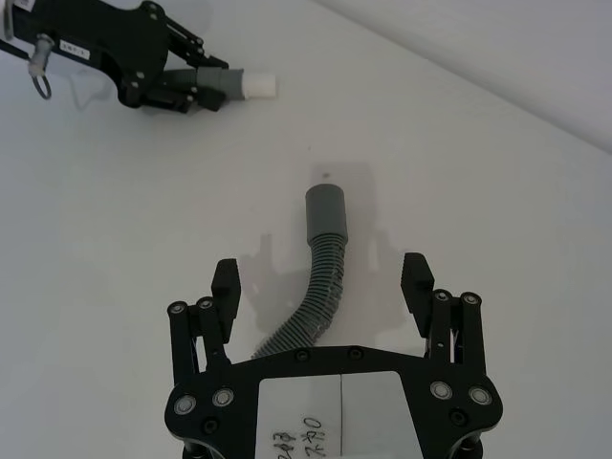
Question: Guess how far the ribbed hose @ 318,292 is from the lens.
Answer: 20.6cm.

Question: Give the 3D distance separating the ribbed hose @ 318,292 and the spot at pixel 532,434.
Answer: 14.0cm.

Question: So how far away from us is the spot at pixel 205,438 in this picture?
Answer: 9.6cm.

Question: Which lies at a shorter distance from the camera: the spot at pixel 532,369 or the spot at pixel 145,16?
Answer: The spot at pixel 532,369.

Question: Checking: how far is the spot at pixel 532,434 from my camera right now?
Answer: 20.3cm.

Question: Camera distance of the spot at pixel 209,441?
Answer: 9.5cm.

Question: what depth is the spot at pixel 438,207 at
Answer: 26.0cm.

Question: Looking at this photo, what's the depth of the spot at pixel 138,91?
Answer: 26.8cm.

